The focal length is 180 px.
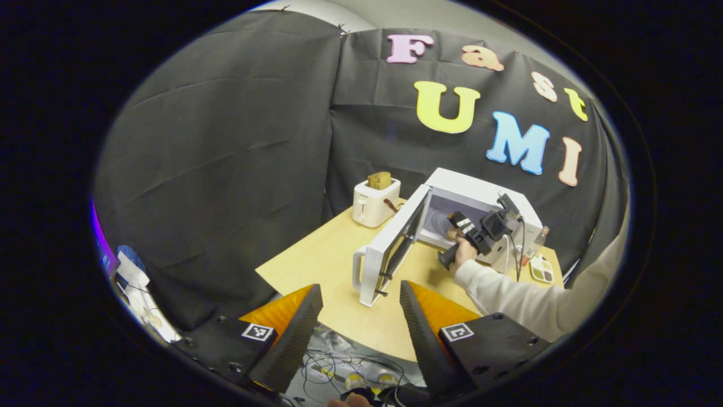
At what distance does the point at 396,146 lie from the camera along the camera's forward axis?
936 mm

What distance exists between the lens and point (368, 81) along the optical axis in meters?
0.805

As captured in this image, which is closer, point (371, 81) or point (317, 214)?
point (371, 81)

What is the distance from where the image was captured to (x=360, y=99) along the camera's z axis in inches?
34.59

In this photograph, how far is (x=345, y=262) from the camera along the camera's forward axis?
56.5 centimetres

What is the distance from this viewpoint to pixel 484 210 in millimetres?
471

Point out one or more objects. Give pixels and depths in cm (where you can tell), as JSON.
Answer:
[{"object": "white microwave", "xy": [480, 195], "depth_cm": 51.7}, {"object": "wooden table", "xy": [333, 271], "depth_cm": 52.1}, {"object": "small tray", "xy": [542, 270]}, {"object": "white sleeve", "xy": [519, 299]}, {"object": "white toaster", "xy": [375, 202], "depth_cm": 67.3}]

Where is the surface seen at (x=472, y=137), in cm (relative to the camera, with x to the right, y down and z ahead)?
(57.6, -40.6, 74.7)

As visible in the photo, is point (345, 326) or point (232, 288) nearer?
point (345, 326)

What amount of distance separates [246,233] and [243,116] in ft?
2.034

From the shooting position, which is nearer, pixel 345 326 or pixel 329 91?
pixel 345 326

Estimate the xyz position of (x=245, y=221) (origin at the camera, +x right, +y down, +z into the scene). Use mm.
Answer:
(-556, 86, 723)

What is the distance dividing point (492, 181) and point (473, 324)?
1.019 metres

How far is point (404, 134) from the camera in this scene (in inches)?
35.18

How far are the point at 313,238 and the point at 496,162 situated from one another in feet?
3.275

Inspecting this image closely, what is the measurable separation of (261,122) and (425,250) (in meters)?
0.930

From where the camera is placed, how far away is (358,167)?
42.50 inches

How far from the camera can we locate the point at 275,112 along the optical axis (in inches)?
26.57
